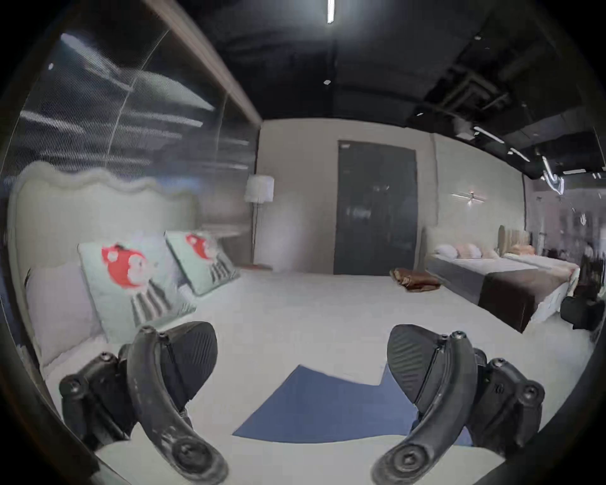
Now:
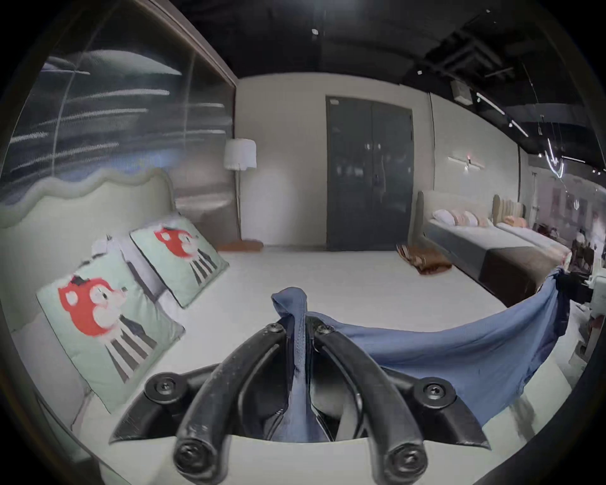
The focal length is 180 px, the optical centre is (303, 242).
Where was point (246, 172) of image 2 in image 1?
[263, 207]
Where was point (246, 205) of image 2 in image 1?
[261, 236]
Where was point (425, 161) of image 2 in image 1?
[429, 200]
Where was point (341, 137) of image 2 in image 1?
[350, 179]
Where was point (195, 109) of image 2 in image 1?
[224, 144]
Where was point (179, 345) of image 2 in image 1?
[189, 316]
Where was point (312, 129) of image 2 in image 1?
[325, 172]
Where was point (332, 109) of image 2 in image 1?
[343, 152]
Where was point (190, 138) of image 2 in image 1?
[218, 170]
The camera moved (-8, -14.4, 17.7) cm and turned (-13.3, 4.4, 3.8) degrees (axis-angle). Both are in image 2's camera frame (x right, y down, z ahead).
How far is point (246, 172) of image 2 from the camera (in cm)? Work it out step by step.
In image 1: (263, 207)
Lens distortion: small
With the camera's turn undone = (263, 207) rotated by (13.3, -4.4, -3.8) degrees = (241, 163)
Shift in y = 163 - 172 = -9 px, too small to triangulate
Depth ~ 250.2 cm
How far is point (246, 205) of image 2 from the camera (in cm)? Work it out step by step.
In image 1: (261, 236)
Lens distortion: small
With the camera's turn undone = (261, 236) rotated by (13.3, -4.4, -3.8) degrees = (243, 196)
Shift in y = 196 - 205 = -9 px, too small to triangulate
Depth ~ 265.0 cm
